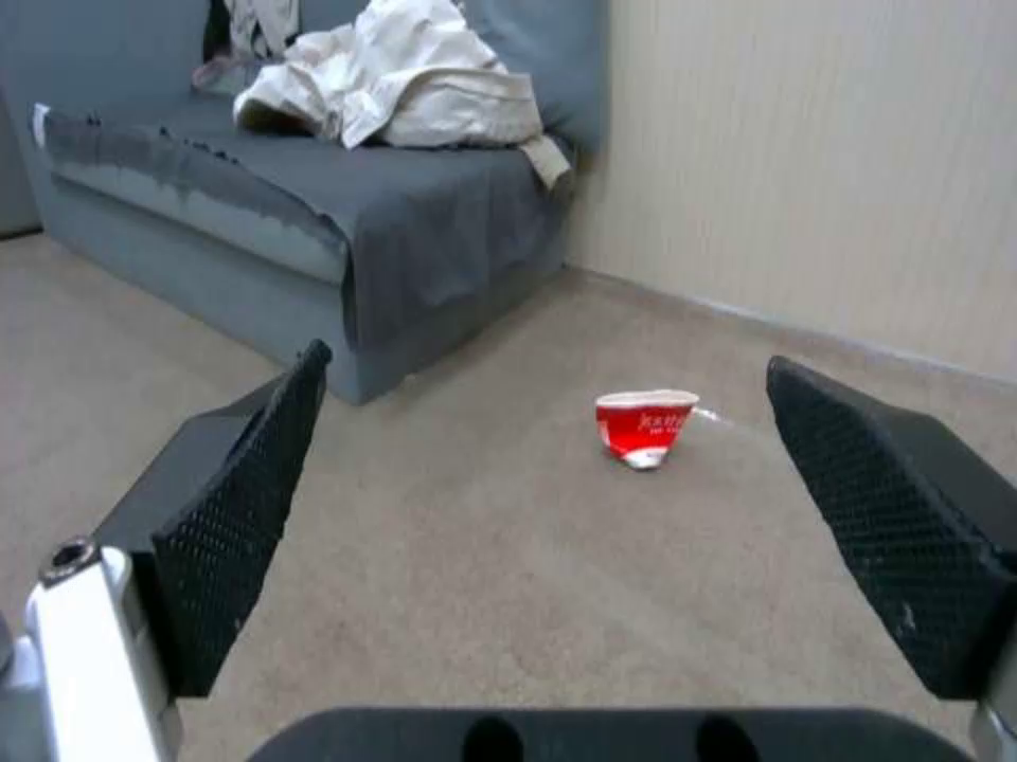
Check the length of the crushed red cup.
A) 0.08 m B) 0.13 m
B
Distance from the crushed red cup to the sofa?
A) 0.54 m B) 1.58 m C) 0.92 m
A
